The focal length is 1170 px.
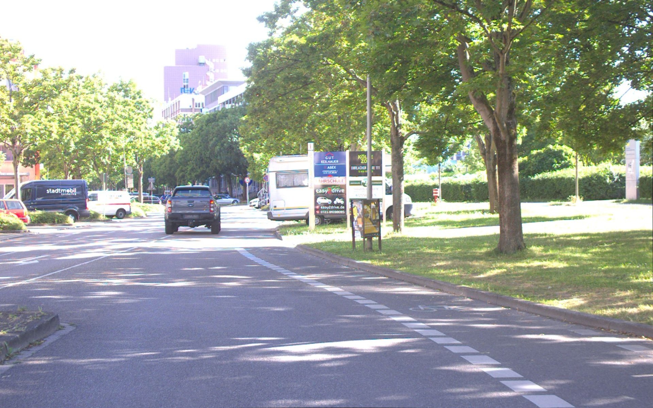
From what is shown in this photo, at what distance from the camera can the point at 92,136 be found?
236ft

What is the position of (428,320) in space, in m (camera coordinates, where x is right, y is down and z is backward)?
(1.26, 1.44, -14.04)

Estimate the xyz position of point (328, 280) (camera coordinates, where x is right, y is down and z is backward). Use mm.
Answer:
(70, 1425, -20733)

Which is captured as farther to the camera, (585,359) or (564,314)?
(564,314)

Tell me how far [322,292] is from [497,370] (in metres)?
7.68

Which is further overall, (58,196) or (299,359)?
(58,196)

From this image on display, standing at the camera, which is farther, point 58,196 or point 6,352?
point 58,196

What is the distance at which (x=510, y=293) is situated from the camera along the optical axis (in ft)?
55.6

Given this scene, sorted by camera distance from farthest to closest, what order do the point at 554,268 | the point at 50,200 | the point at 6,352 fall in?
the point at 50,200
the point at 554,268
the point at 6,352

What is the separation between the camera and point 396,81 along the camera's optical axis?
27.4 meters

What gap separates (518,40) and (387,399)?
16196 mm

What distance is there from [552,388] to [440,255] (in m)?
16.6

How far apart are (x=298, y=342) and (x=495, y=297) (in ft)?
16.7

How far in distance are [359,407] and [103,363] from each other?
122 inches

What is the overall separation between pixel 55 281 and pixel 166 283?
77.0 inches

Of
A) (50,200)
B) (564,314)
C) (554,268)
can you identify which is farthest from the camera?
(50,200)

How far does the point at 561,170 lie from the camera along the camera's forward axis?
234ft

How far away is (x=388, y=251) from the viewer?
27.4 m

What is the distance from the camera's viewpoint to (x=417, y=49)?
24.0 m

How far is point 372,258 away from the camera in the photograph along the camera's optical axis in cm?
2520

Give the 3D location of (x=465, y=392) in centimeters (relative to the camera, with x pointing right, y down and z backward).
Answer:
(107, 146, -889)

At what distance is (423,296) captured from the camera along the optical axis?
17289 millimetres

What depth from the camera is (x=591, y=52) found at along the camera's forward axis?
3410 cm
